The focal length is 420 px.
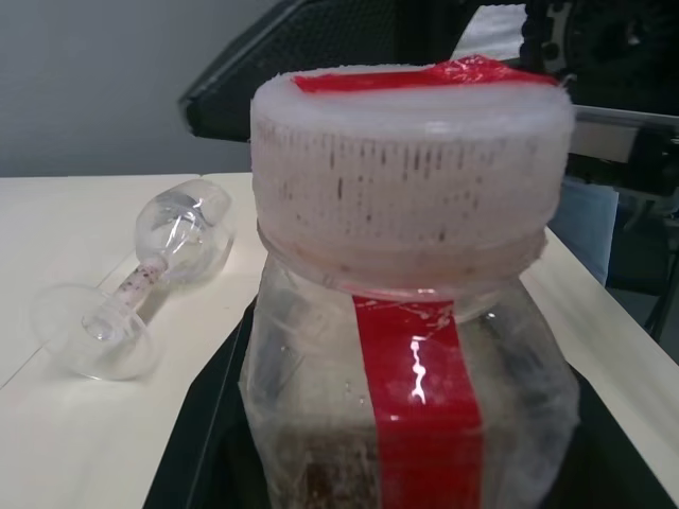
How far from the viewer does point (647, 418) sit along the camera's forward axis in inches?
8.84

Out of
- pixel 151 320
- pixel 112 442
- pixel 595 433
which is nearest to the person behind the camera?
pixel 595 433

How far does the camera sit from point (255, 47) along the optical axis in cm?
7.2

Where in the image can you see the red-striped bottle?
(415, 349)

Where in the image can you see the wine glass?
(144, 286)

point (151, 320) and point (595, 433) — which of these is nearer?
point (595, 433)

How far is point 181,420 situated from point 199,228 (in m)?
0.28

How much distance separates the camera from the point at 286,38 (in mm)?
72

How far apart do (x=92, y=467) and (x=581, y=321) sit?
1.016 ft

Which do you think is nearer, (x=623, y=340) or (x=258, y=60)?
(x=258, y=60)

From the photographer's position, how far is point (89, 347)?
240mm

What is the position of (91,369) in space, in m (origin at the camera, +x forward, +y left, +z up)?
(0.241, 0.144, -0.065)

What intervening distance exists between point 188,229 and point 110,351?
109mm

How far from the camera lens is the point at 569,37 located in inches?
4.09

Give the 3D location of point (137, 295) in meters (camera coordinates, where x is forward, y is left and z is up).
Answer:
(0.269, 0.130, -0.024)

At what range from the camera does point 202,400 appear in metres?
0.06

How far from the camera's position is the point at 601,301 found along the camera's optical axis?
314mm

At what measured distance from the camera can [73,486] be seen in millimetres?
189
